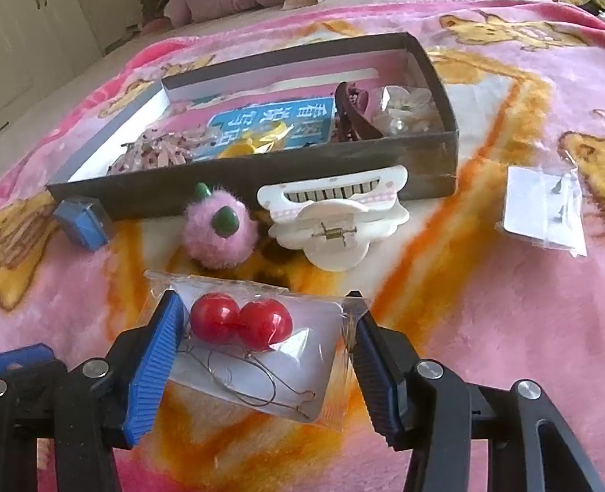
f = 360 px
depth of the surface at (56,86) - 196.7 centimetres
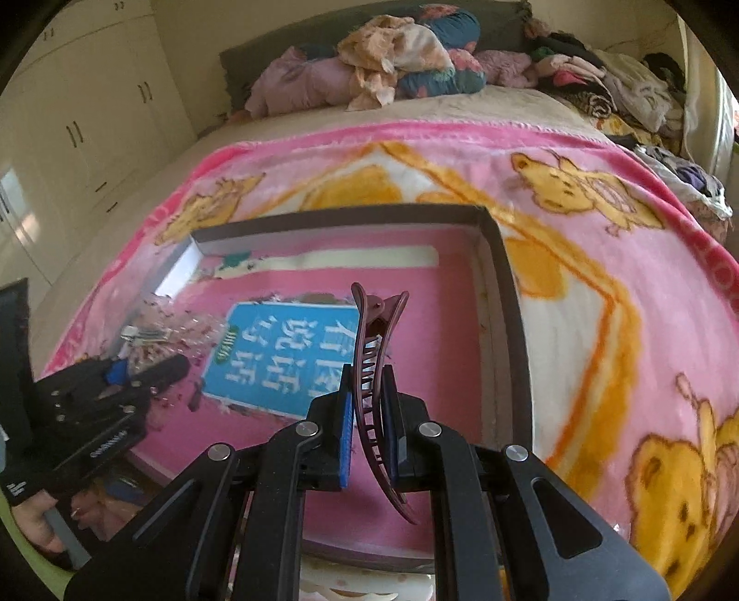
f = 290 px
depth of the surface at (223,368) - 18.1 centimetres
